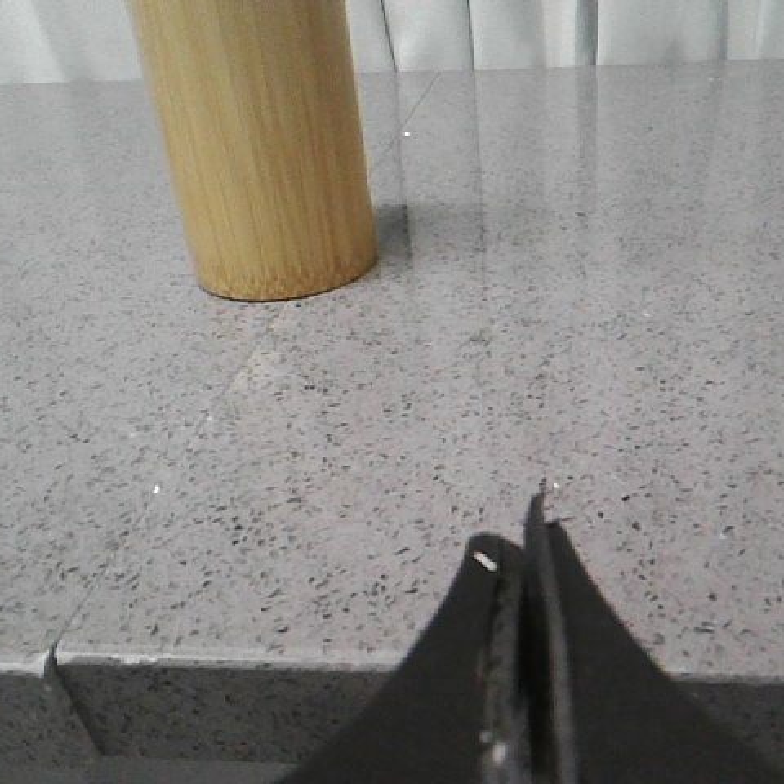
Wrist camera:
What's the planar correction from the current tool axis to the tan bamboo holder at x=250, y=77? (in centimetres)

9.6 cm to the left, 6.8 cm up

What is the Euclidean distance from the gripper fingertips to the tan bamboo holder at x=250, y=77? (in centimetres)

24.4 cm

